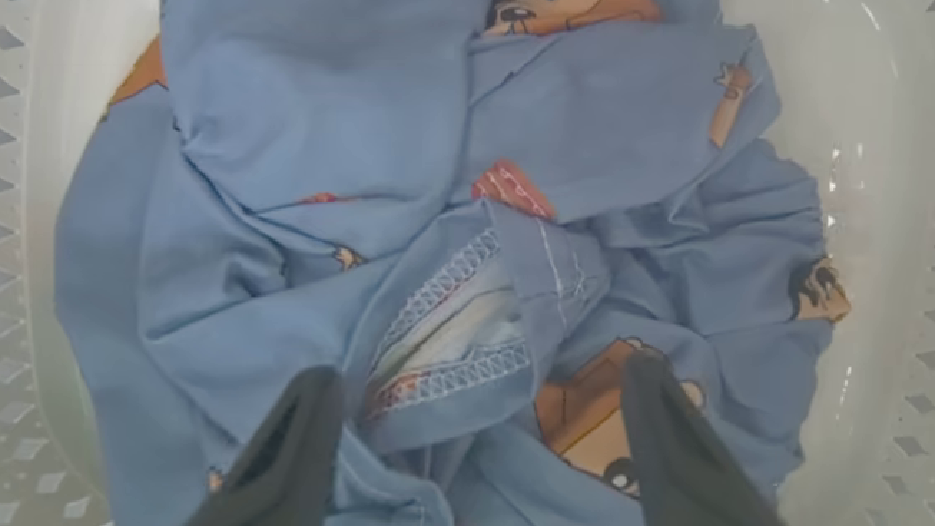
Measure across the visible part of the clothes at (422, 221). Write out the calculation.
Actual size ≈ 16.1 cm
Edges: (60, 325), (773, 122)
Size in pixels = √((773 - 60)² + (325 - 122)²) = 741 px
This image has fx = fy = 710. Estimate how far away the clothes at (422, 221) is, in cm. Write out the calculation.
Distance from the camera = focal length · actual size / size in pixels = 710 · 16.1 / 741 = 15.4 cm
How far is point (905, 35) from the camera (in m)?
0.17
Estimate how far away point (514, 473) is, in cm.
15.4
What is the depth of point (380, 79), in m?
0.14
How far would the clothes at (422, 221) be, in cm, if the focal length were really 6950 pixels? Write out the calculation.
Distance from the camera = focal length · actual size / size in pixels = 6950 · 16.1 / 741 = 151.0 cm
